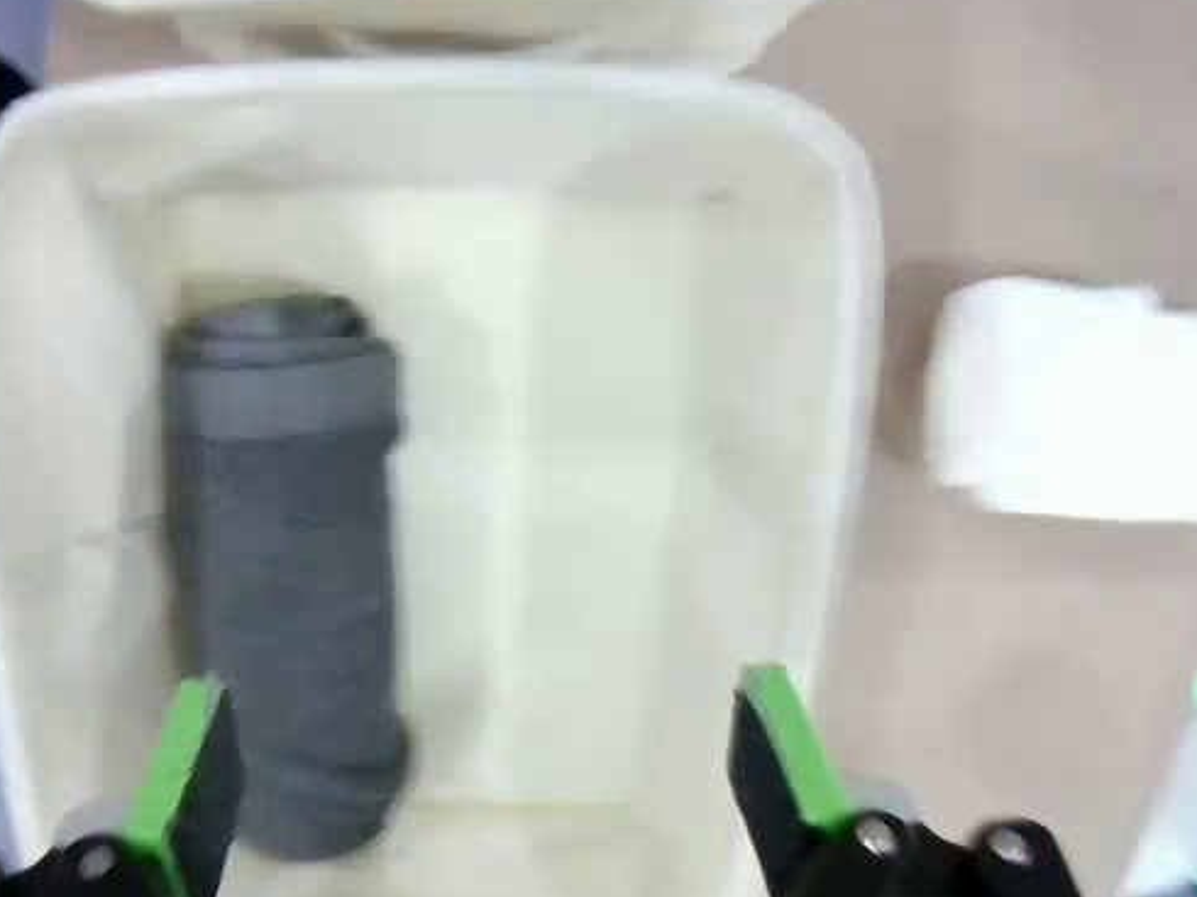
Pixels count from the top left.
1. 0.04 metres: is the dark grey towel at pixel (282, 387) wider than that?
Yes.
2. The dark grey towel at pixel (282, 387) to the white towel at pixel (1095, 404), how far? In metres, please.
About 0.277 metres.
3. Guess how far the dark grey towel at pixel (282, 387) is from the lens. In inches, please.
About 10.4 inches.
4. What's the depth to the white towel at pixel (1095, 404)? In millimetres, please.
About 259 millimetres.
